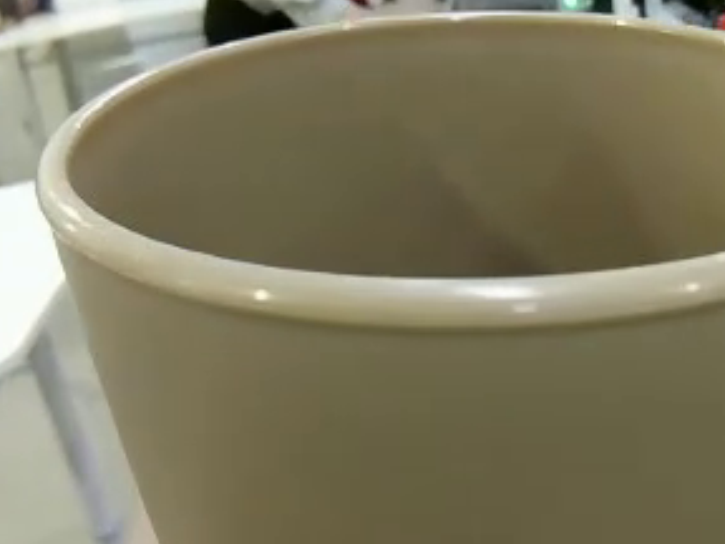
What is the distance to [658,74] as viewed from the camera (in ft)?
0.351

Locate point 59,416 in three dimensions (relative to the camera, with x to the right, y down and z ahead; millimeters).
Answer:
(-399, 187, 1150)

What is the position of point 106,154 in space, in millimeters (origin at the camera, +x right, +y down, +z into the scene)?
(-26, -12, 90)

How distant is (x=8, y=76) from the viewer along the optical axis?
3530 mm

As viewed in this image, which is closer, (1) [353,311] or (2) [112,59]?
(1) [353,311]

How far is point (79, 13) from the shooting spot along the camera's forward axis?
3.178 m

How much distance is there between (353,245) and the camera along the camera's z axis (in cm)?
12.1

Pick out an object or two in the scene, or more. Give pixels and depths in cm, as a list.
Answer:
- brown cup (492, 399): 5.2 cm

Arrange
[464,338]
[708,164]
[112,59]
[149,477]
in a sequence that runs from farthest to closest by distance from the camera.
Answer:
[112,59] > [708,164] > [149,477] > [464,338]

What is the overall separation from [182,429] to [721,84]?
0.244 feet

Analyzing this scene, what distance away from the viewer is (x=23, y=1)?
350.6cm

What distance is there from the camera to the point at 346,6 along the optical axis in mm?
1992

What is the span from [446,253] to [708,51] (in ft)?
0.145

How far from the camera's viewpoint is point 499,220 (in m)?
0.123

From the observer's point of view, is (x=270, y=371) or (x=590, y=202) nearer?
(x=270, y=371)

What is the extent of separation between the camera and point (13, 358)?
33.82 inches

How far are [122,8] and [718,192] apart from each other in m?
3.297
